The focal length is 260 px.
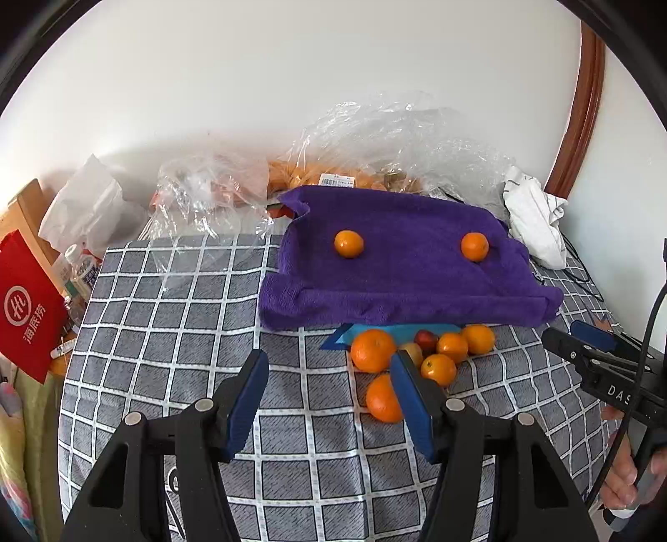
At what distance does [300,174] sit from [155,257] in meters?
0.26

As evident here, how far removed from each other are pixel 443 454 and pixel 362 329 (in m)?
0.19

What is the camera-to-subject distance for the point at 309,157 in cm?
39.1

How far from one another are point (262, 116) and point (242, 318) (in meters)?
0.37

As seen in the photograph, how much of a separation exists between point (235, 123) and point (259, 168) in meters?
0.14

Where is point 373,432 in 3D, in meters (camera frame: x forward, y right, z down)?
(0.181, 0.035, 0.115)

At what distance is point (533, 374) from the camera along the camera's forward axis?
217mm

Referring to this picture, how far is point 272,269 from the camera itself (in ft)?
0.93

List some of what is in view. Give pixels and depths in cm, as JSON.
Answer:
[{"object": "flat woven cloth", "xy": [175, 333], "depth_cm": 22.5}, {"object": "blue sheet", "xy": [410, 332], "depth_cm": 25.0}]

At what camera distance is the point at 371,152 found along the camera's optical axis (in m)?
0.40

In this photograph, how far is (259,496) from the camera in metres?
0.14

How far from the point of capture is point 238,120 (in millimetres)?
379

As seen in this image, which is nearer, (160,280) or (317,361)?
(317,361)

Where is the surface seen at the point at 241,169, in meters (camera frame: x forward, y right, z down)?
(0.339, -0.133, -0.179)

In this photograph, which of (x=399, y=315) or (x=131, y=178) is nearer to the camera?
(x=399, y=315)

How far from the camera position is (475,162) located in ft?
1.29

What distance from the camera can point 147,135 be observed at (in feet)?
1.16

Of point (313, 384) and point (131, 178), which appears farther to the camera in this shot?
point (131, 178)
